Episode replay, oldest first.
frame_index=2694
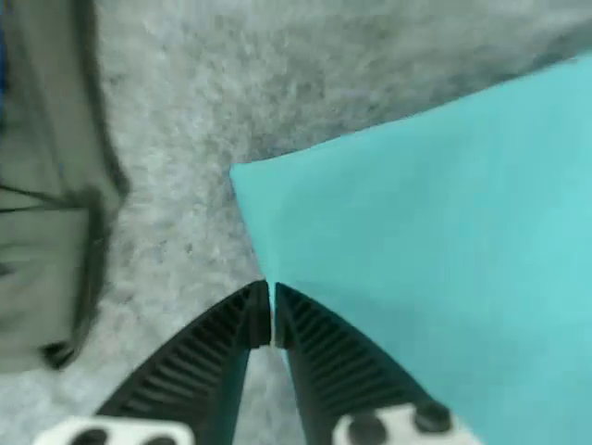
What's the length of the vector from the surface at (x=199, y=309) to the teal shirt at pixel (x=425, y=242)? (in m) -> 0.086m.
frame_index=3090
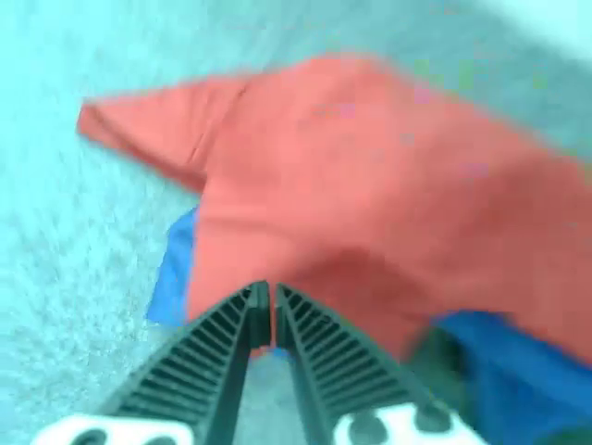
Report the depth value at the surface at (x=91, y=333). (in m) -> 0.236m.
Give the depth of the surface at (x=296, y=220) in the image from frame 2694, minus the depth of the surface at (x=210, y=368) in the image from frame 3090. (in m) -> 0.051m.
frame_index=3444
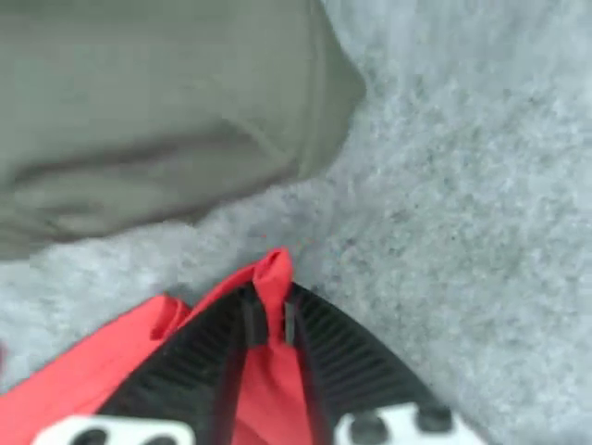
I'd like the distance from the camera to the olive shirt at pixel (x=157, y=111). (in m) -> 0.119m.
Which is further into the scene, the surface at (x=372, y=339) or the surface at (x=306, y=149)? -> The surface at (x=306, y=149).
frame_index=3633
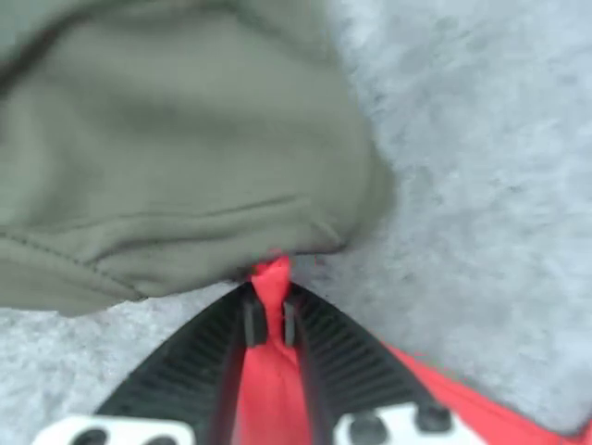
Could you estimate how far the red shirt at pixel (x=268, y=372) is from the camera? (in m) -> 0.136m.
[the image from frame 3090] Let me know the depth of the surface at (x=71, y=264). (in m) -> 0.238m.
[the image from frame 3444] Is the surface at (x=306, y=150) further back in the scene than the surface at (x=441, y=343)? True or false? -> False.
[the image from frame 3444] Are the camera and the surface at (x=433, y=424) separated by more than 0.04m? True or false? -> True.
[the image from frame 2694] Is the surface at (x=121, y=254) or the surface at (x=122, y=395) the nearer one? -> The surface at (x=122, y=395).
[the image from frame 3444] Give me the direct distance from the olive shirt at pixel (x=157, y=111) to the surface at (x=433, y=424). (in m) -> 0.102m.
